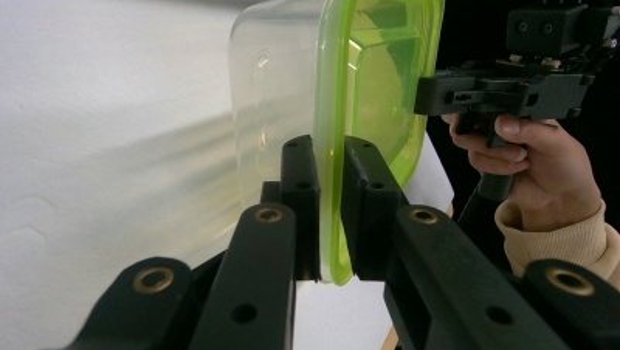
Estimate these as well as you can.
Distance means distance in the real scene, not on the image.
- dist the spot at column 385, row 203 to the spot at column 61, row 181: 12 centimetres
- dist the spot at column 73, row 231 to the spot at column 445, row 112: 21 centimetres
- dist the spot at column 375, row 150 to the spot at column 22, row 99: 13 centimetres
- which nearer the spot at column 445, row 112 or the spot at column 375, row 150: the spot at column 375, row 150
